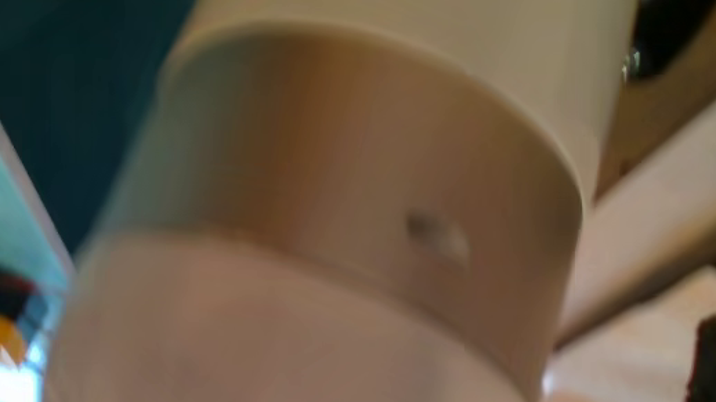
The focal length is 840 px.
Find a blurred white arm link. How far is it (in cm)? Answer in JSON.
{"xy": [329, 333], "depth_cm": 11.8}
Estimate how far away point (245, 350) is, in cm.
11.6
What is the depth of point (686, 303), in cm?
29.7
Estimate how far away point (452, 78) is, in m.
0.135
